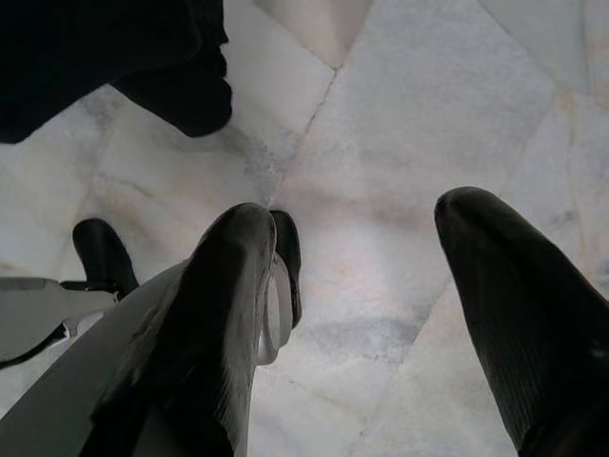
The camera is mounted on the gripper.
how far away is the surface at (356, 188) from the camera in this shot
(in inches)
23.6 in from the camera.
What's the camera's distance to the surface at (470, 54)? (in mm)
It's 579 mm away.
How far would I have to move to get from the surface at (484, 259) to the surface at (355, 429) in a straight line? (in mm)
Approximately 675 mm.
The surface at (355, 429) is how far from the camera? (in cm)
I'd say 65.3 cm.
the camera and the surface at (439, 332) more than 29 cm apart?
Yes.
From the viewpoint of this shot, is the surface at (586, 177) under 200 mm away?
No.
